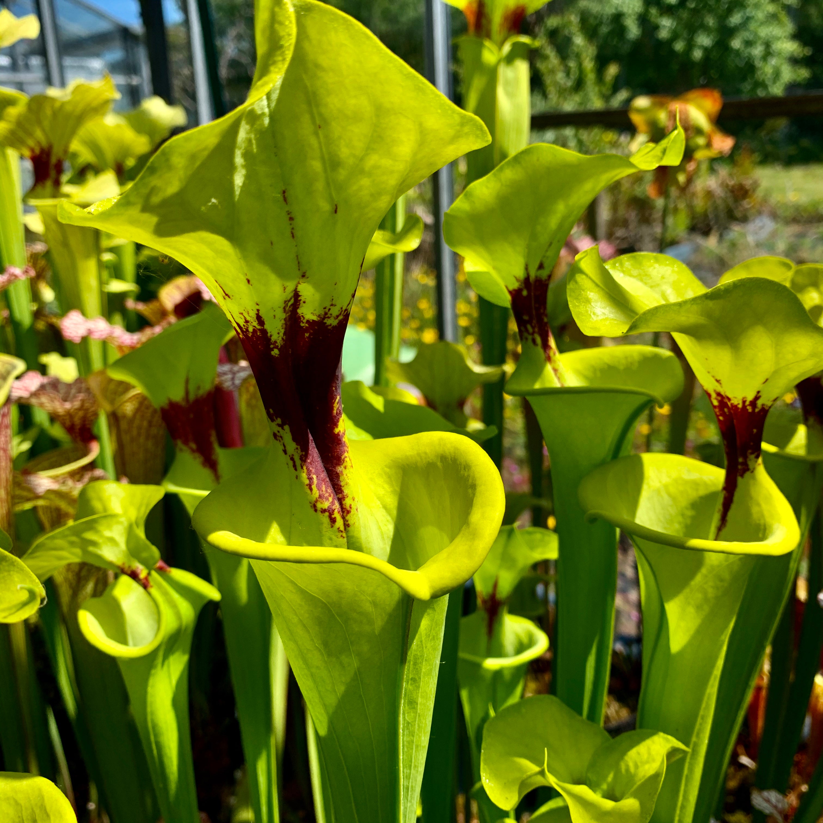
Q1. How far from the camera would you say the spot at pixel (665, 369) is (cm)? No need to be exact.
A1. 36 centimeters

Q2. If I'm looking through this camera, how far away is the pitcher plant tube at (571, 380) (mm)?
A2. 363 millimeters

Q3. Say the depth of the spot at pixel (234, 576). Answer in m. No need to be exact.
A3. 0.37 meters

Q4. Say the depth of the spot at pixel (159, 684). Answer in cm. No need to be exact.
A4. 37 centimeters

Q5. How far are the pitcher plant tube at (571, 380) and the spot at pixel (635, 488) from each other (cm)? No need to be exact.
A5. 5 centimeters

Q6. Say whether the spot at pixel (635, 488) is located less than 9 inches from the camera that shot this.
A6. no

